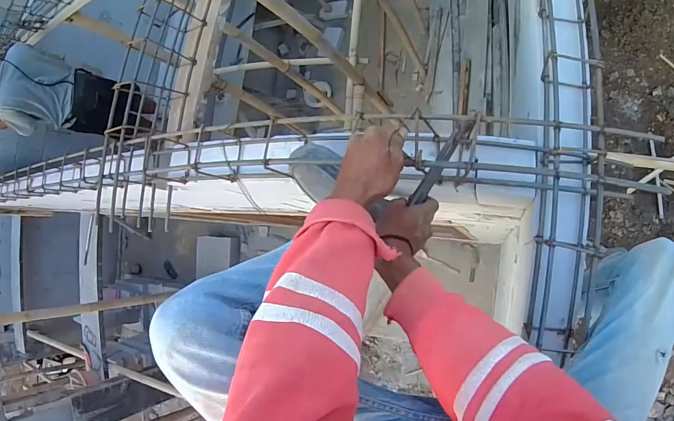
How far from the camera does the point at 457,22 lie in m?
4.243

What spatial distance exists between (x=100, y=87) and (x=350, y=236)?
207.1 cm

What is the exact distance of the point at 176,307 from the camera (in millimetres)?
388

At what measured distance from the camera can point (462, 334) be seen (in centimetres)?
38.0

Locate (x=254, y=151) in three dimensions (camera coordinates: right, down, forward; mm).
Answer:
(-175, -129, 836)

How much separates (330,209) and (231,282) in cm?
14.7

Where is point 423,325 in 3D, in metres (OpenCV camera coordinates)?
(0.092, 0.121, 0.404)

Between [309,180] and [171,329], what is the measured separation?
39.1cm

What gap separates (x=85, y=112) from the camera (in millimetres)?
1823

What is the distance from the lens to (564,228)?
590 millimetres

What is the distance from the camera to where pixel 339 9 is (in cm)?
510.2

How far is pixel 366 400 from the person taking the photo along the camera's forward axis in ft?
1.326

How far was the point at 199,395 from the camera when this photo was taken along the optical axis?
35.4 centimetres

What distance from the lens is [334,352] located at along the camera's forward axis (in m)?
0.317

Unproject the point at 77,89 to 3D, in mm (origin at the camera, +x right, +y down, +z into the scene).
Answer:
(-1382, -711, 1743)
